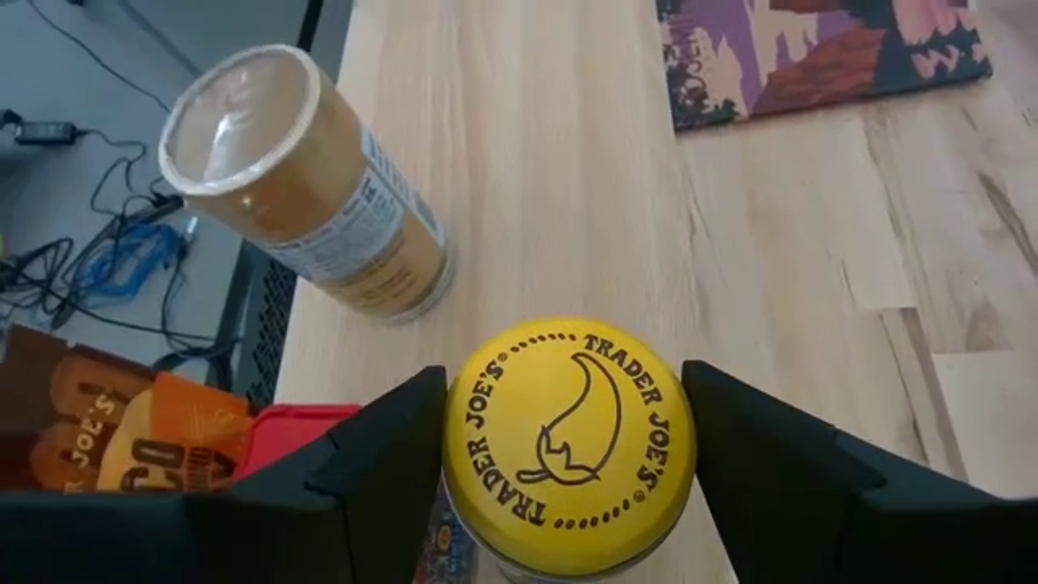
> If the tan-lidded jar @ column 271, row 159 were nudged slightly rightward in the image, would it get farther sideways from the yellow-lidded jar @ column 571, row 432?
No.
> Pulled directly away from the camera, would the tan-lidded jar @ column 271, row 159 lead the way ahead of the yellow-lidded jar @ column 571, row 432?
Yes.
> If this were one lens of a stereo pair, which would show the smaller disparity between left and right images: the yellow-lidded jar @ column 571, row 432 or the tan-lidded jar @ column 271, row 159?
The tan-lidded jar.
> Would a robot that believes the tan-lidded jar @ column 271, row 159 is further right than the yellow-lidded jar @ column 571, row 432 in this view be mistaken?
Yes.
